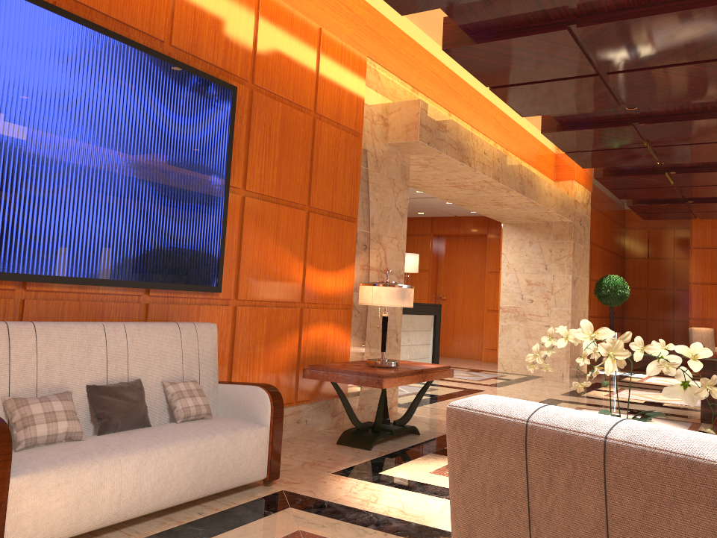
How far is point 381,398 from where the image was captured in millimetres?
5130

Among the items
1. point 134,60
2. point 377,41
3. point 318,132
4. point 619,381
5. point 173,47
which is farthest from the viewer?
point 619,381

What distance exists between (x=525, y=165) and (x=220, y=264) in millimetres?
7156

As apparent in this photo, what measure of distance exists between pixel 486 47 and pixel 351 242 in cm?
206

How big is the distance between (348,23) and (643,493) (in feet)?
18.5

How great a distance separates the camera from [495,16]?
5.01m

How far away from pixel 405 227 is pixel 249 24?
115 inches

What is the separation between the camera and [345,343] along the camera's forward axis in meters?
6.00

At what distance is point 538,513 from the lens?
3.70 ft

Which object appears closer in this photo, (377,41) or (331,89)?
(331,89)

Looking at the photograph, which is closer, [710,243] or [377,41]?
[377,41]

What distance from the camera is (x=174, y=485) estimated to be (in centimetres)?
333

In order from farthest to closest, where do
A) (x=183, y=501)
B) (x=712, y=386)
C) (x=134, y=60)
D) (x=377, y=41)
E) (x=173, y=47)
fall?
(x=377, y=41) → (x=173, y=47) → (x=134, y=60) → (x=183, y=501) → (x=712, y=386)

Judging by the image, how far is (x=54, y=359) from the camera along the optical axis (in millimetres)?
3255

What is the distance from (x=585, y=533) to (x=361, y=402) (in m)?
5.38

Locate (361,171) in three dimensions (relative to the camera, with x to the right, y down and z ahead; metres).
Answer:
(0.03, -0.93, 6.26)

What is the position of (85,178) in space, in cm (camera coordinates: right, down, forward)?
(-150, -50, 363)

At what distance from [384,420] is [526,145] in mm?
6258

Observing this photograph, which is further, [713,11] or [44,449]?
[713,11]

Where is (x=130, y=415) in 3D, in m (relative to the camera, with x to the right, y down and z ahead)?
(-1.17, 0.75, 3.46)

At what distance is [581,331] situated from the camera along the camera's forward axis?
2.59 m

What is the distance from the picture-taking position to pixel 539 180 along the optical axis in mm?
9945

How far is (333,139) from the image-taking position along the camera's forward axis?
5.77 m
